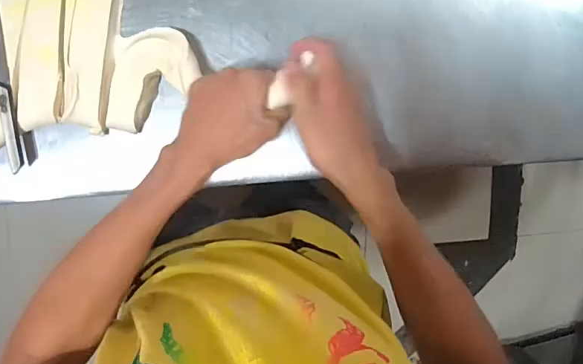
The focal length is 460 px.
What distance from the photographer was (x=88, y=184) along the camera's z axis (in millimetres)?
551

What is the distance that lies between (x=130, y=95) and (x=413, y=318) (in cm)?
39.2

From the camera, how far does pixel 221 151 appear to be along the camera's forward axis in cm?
39.4

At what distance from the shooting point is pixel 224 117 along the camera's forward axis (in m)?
0.40

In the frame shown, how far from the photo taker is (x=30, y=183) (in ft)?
1.75

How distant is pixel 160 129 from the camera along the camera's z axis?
55.0 centimetres

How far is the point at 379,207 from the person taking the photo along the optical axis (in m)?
0.40

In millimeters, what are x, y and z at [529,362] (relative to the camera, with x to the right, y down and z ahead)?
(904, 648, 1425)

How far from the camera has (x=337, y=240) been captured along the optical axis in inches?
21.54

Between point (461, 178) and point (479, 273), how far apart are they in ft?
1.27

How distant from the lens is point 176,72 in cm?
50.3

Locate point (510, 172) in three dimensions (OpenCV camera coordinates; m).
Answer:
(0.815, -0.042, 1.544)

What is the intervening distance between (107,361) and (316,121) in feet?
0.87

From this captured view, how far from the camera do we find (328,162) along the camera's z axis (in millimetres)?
400

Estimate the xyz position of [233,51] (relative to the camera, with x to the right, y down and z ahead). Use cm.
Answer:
(-6.9, -16.3, 54.8)
